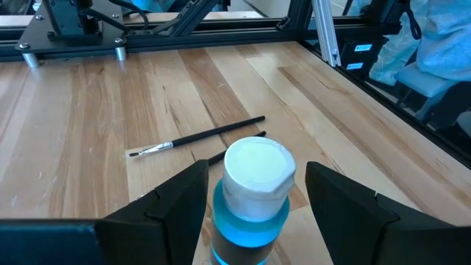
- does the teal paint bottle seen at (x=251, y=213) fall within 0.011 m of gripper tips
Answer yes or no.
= No
